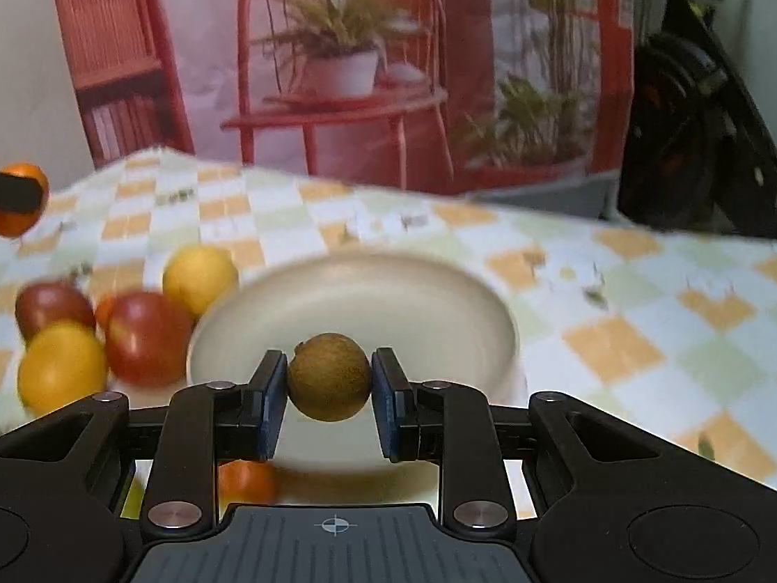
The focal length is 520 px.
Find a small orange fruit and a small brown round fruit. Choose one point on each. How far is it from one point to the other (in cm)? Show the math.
Small orange fruit: pixel (249, 482), depth ≈ 21.7 cm
Small brown round fruit: pixel (329, 377), depth ≈ 12.9 cm
Difference in the image plane ≈ 8.4 cm
Depth difference = 21.7 - 12.9 = 8.8 cm
Straight-line distance = sqrt(difference in the image plane^2 + depth difference^2) = sqrt(8.4^2 + 8.8^2) = 12.2 cm
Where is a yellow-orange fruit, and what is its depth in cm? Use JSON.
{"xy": [65, 367], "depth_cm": 27.4}
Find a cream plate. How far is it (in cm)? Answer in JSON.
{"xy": [423, 304], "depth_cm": 35.3}
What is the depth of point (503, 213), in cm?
47.7
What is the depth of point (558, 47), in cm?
102.2
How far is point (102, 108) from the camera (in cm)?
92.0
